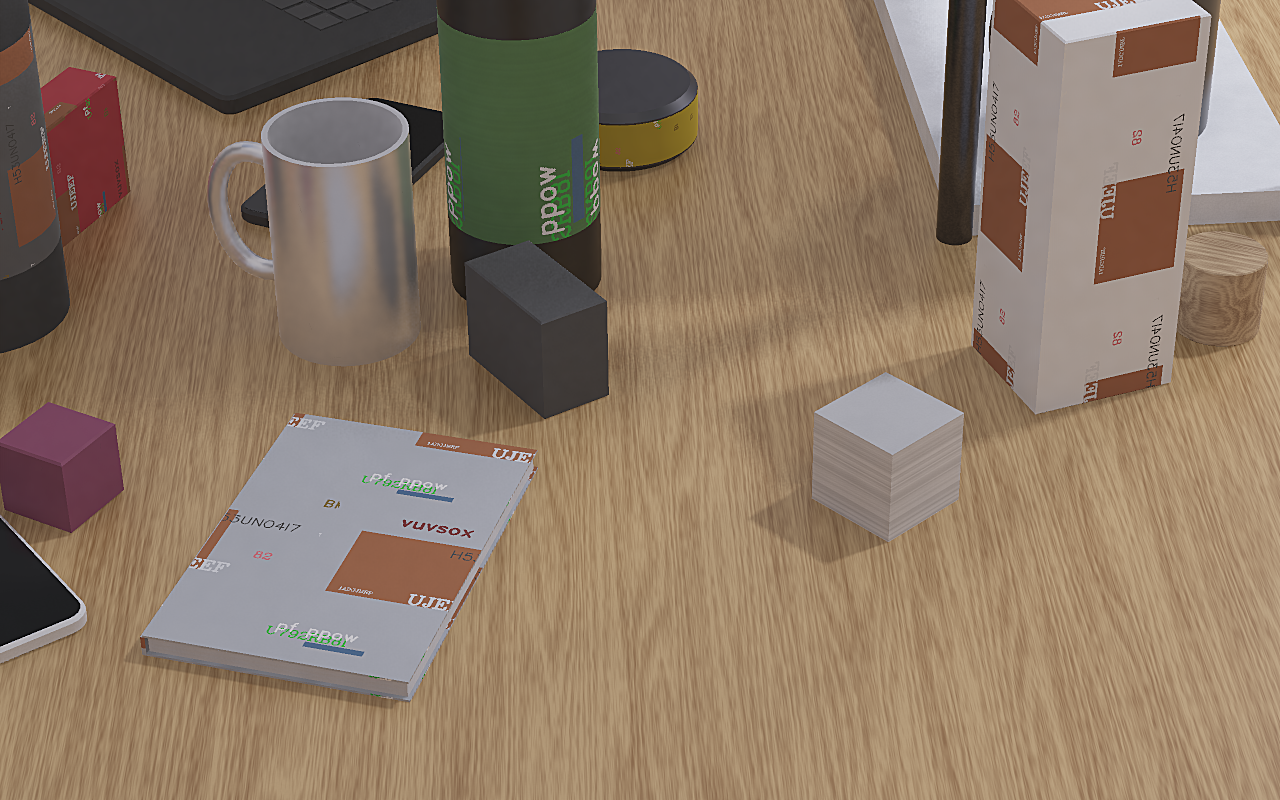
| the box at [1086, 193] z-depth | 127 cm |
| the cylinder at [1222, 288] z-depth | 135 cm |
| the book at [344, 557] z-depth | 122 cm |
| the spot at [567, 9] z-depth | 132 cm |
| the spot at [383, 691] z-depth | 116 cm |
